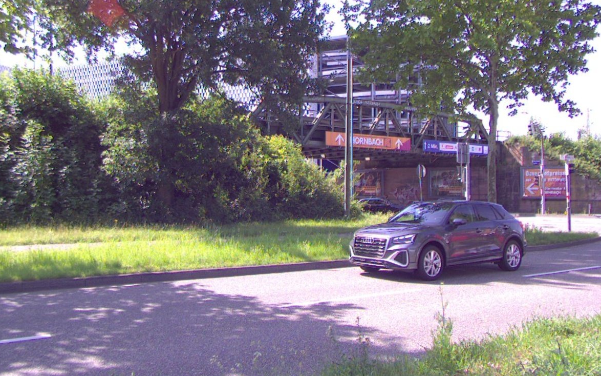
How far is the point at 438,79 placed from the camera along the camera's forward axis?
21.0 meters

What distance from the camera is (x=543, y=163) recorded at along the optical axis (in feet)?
161

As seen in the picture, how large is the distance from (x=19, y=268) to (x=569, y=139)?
179 ft

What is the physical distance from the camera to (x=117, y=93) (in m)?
21.1

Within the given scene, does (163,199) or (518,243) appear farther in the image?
(163,199)

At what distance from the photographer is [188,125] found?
22434mm

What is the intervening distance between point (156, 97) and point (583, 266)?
17.1 meters

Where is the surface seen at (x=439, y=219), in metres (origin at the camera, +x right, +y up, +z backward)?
(2.87, -0.64, -10.90)

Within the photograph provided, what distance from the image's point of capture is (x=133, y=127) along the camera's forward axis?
21.3 m

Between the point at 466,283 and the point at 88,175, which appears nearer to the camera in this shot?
the point at 466,283

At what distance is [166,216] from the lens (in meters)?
21.4

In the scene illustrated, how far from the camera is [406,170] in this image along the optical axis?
53235mm

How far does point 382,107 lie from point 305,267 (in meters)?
33.5

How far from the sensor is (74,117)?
23.3 metres

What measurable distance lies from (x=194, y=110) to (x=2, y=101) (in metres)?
9.21

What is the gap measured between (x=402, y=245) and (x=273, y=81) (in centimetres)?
1551

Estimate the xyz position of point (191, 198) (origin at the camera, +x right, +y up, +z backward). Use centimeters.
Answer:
(-521, -49, -2362)

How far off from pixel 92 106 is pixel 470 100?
17335mm

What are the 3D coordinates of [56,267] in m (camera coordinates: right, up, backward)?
(-4.25, -1.33, -8.40)

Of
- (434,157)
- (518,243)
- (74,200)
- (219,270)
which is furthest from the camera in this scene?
(434,157)

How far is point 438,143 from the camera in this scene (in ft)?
151

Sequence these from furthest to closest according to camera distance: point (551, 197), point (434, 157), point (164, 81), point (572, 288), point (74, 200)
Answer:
1. point (434, 157)
2. point (551, 197)
3. point (164, 81)
4. point (74, 200)
5. point (572, 288)

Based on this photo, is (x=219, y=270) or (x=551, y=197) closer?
(x=219, y=270)
